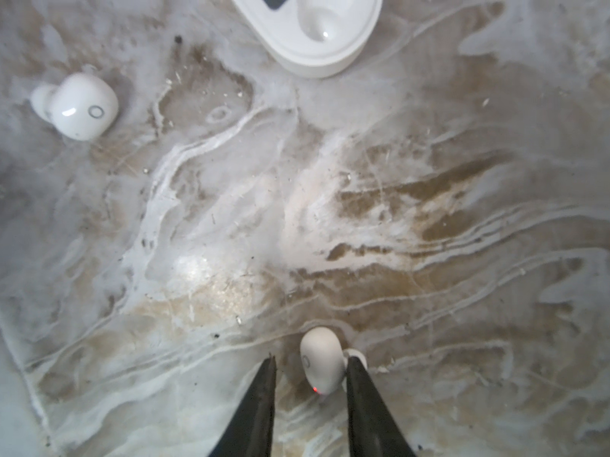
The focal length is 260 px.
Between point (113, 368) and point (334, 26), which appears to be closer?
point (334, 26)

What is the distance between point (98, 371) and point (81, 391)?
12 mm

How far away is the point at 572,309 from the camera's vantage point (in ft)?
0.33

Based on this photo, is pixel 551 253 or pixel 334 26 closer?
pixel 334 26

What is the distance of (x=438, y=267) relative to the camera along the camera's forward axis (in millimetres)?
99

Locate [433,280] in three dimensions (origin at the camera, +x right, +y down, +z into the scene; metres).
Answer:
(0.051, 0.019, 0.100)

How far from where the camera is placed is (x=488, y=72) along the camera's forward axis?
0.09 meters

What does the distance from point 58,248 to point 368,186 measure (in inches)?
4.89

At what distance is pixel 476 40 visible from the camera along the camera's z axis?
0.09 meters

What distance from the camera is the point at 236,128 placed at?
9.7 centimetres

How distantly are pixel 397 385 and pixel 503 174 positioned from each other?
88 millimetres

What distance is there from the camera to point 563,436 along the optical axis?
0.343 feet

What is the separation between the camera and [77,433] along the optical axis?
0.11 m

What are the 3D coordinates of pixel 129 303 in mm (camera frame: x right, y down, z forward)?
(-70, 28, 105)

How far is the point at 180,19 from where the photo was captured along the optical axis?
93 mm

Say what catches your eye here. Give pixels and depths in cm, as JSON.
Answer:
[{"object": "counter", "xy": [506, 178], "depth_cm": 9.5}]
